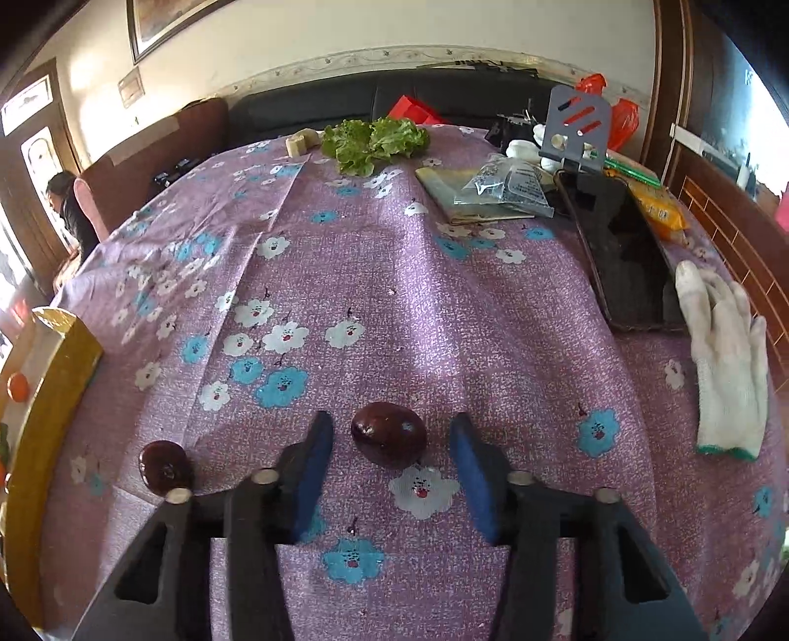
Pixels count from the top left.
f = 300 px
What's the grasp width for the dark red plum? (in metres) Round it. Leave out the unit.

0.03

Which sits in front relative to the camera, the dark red plum or the black tray?

dark red plum

Distance of the purple flowered cloth from the lens? (in metres) Round it. Leave out the unit.

0.18

which of the pale chunk and the plastic bag does the camera see from farther away

pale chunk

